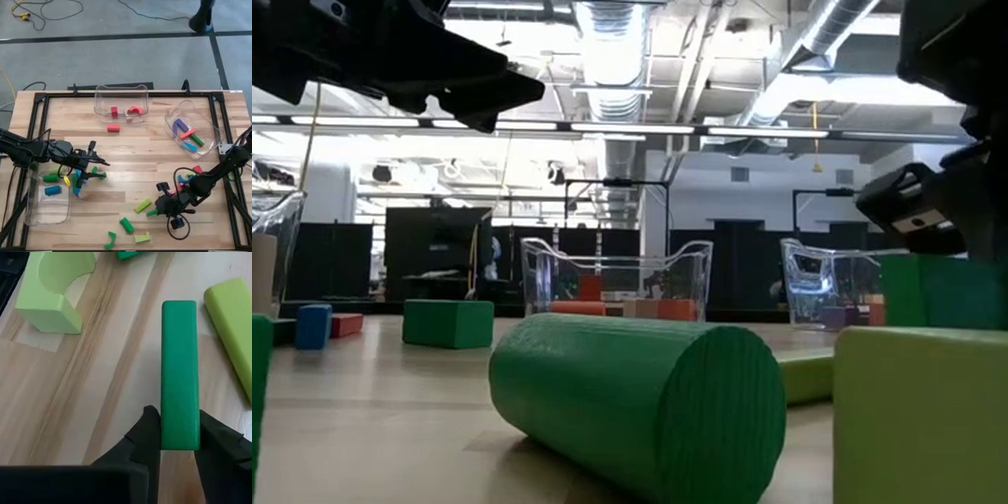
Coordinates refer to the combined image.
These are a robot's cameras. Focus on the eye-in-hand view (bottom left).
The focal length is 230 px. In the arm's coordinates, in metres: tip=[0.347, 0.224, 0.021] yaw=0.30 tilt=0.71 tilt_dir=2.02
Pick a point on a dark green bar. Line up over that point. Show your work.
Dark green bar: at (180, 368)
Going straight down, the gripper lands at: (177, 418)
Error right in the picture ≈ 0.003 m
Error up in the picture ≈ 0.015 m
Picture right, in the arm's axes = (cos(yaw), sin(yaw)) = (cos(0.30), sin(0.30)) = (0.955, 0.296)
Picture up, in the arm's axes = (-sin(yaw), cos(yaw)) = (-0.296, 0.955)
Move = error right * picture right + error up * picture up = 0.003 * (0.955, 0.296) + 0.015 * (-0.296, 0.955) = (-0.002, 0.015) m
Target = tip + move = (0.347, 0.224) + (-0.002, 0.015) = (0.345, 0.239) m
Length of the move = sqrt((-0.002)^2 + 0.015^2) = 0.015 m
Already lined up (within 0.02 m)? 0.015 < 0.02, so yes
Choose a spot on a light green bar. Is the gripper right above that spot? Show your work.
Light green bar: at (251, 339)
Going straight down, the gripper lands at: (177, 418)
Error right in the picture ≈ 0.042 m
Error up in the picture ≈ 0.044 m
Picture right, in the arm's axes = (cos(yaw), sin(yaw)) = (cos(0.30), sin(0.30)) = (0.955, 0.296)
Picture up, in the arm's axes = (-sin(yaw), cos(yaw)) = (-0.296, 0.955)
Move = error right * picture right + error up * picture up = 0.042 * (0.955, 0.296) + 0.044 * (-0.296, 0.955) = (0.027, 0.054) m
Target = tip + move = (0.347, 0.224) + (0.027, 0.054) = (0.374, 0.278) m
Length of the move = sqrt(0.027^2 + 0.054^2) = 0.060 m
Lined up (within 0.02 m)? 0.060 >= 0.02, so no
